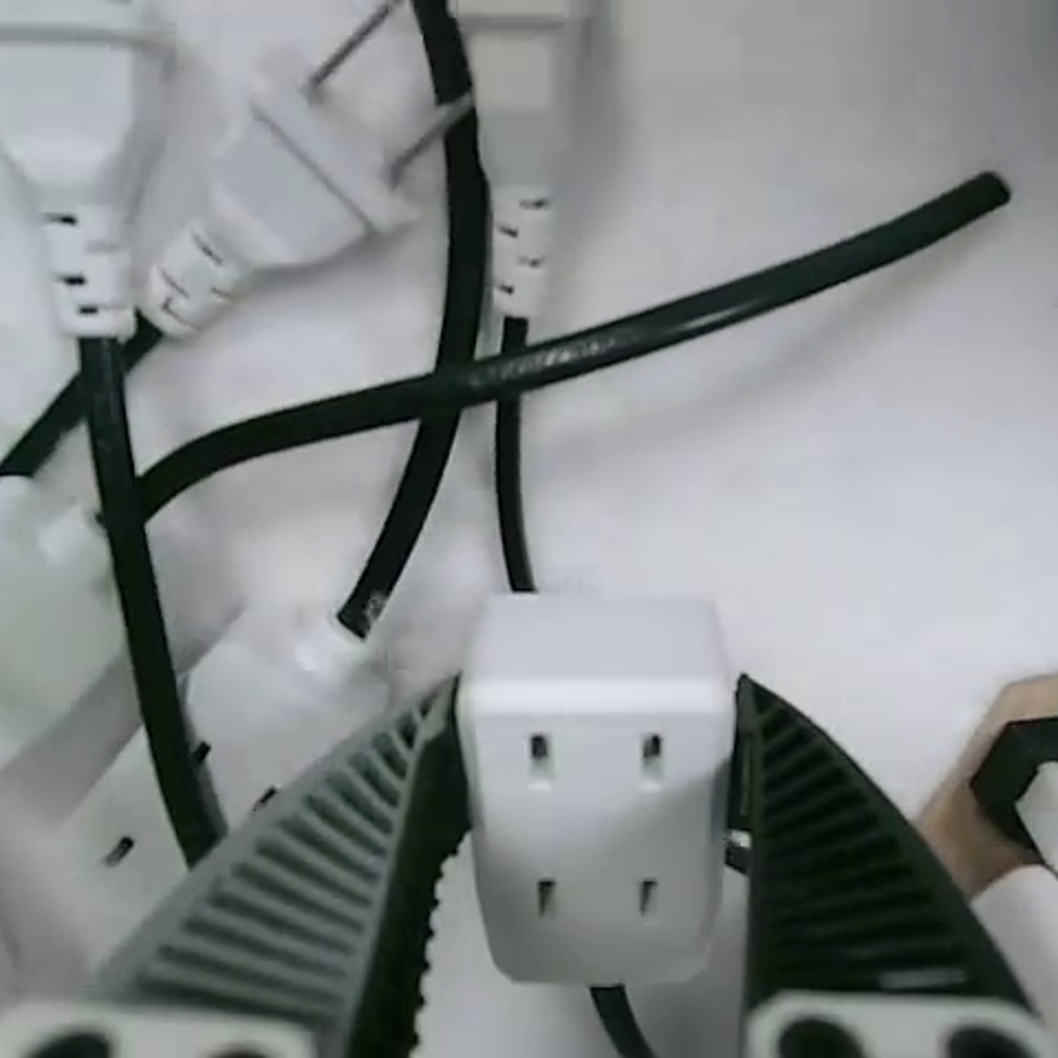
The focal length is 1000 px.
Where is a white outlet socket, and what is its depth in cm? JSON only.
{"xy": [591, 827], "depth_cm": 11.5}
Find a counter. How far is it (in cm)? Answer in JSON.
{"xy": [1006, 441], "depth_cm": 13.8}
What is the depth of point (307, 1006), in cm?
8.1
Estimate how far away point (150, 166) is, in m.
0.123
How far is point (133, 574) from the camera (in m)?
0.128
